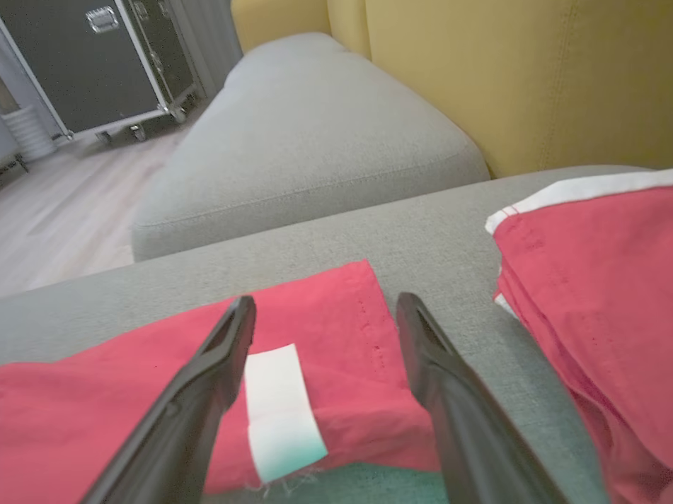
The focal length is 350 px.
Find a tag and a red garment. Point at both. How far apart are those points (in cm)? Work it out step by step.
Tag: at (278, 406), depth ≈ 14.6 cm
Red garment: at (80, 411), depth ≈ 17.4 cm
Gap in the image plane ≈ 10.6 cm
Depth gap = 17.4 − 14.6 = 2.8 cm
Distance = √(gap in the image plane² + depth gap²) = √(10.6² + 2.8²) = 11.0 cm
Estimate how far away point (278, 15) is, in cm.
215.8
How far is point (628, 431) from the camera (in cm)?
10.8
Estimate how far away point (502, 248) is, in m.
0.177
